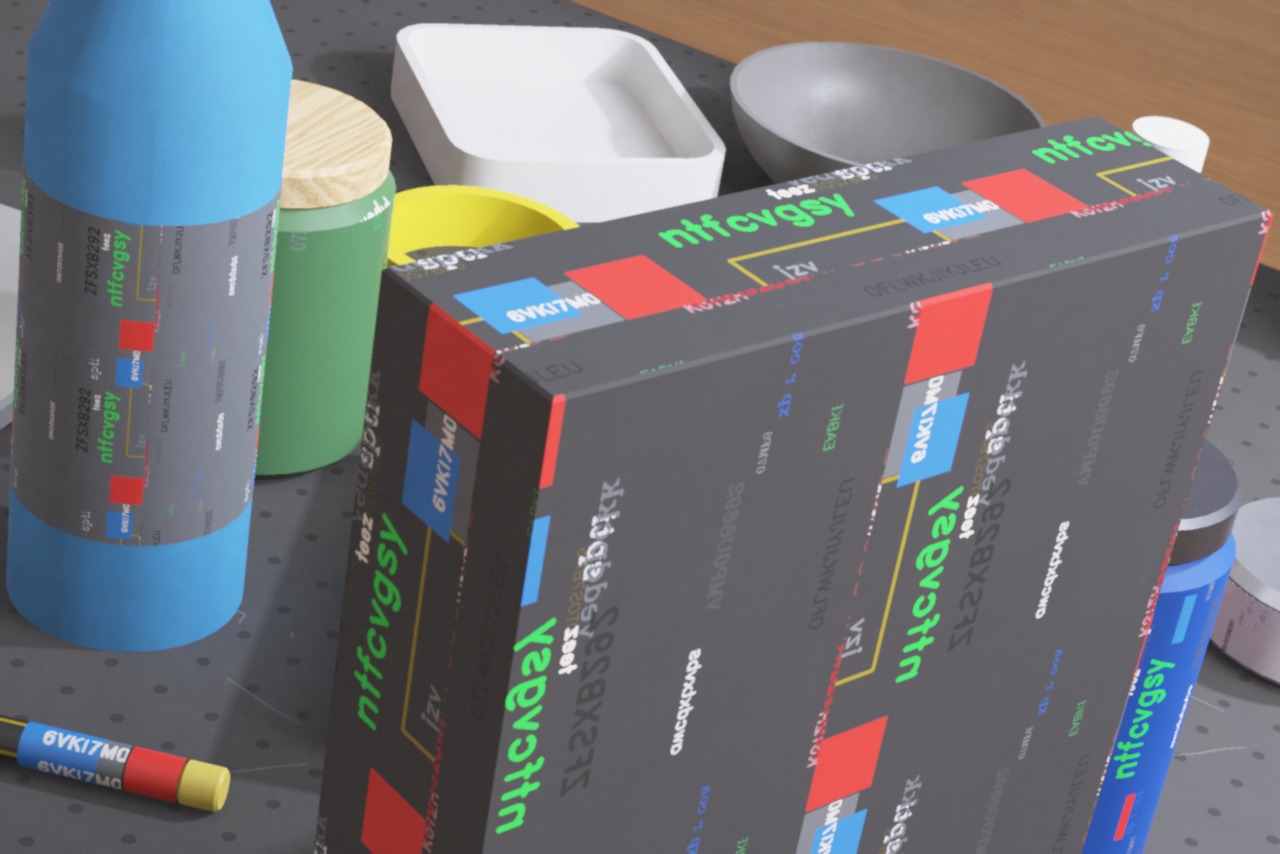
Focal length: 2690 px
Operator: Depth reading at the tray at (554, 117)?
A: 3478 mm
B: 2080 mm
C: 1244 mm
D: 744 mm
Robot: C
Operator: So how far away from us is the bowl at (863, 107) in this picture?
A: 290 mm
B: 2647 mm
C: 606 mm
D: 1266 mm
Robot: D
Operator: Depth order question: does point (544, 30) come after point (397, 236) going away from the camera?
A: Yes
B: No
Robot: A
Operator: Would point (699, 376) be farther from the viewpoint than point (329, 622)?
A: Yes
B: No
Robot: B
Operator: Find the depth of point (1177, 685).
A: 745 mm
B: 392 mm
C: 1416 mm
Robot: A
